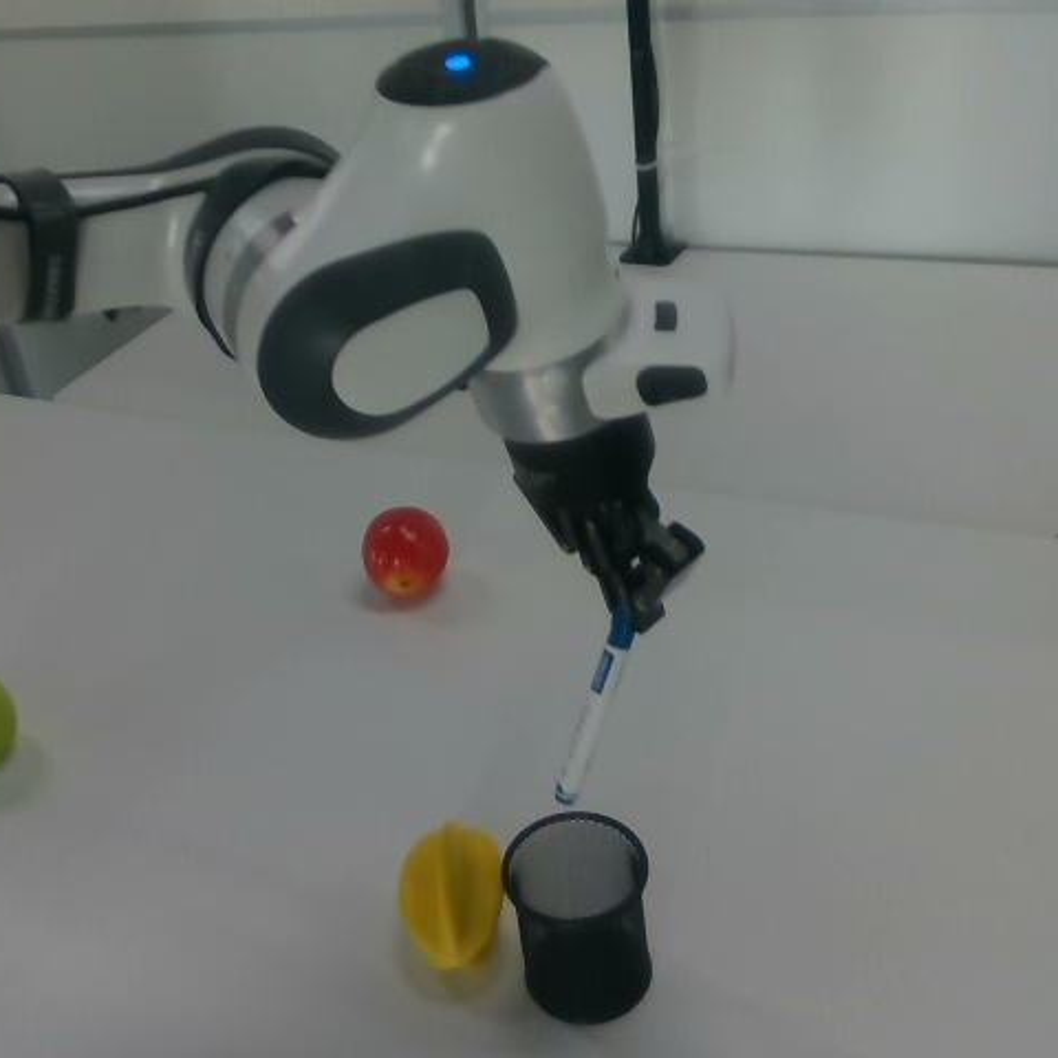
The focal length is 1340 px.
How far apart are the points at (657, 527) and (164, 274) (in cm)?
27.6
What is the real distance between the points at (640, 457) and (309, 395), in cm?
19.6
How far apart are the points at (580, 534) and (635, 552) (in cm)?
3.2
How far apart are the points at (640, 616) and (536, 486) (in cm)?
13.3
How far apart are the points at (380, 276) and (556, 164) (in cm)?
8.8
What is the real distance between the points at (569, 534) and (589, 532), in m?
0.035
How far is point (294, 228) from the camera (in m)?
0.549
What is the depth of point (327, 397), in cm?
54.9
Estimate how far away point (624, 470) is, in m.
0.668
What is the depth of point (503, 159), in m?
0.535
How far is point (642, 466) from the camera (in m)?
0.676
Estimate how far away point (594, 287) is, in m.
0.596
